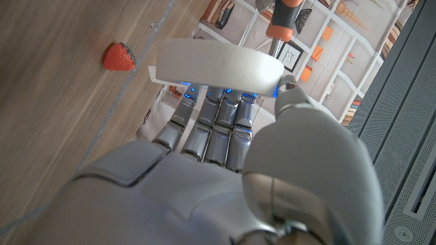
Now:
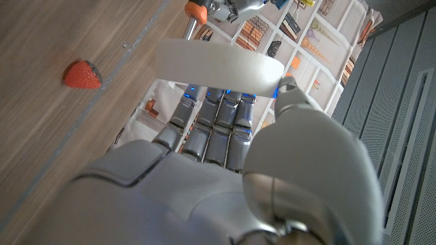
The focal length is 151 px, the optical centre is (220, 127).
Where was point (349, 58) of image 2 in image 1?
[394, 24]
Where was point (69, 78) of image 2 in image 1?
[108, 61]
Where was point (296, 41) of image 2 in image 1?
[330, 8]
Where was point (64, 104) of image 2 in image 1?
[103, 87]
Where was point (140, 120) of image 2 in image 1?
[165, 101]
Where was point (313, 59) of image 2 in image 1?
[349, 28]
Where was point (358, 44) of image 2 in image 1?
[408, 5]
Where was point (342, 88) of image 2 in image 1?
[381, 61]
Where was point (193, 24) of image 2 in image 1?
out of view
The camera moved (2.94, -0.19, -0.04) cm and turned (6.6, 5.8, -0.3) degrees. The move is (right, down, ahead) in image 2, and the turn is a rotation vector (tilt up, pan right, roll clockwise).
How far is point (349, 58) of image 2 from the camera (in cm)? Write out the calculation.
Match in image 1: (394, 24)
Lens distortion: small, but non-square pixels can throw off triangulation
Depth ≈ 86.9 cm
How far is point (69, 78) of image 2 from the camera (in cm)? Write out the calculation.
Match in image 1: (108, 61)
Lens distortion: small, but non-square pixels can throw off triangulation
Depth ≈ 23.9 cm
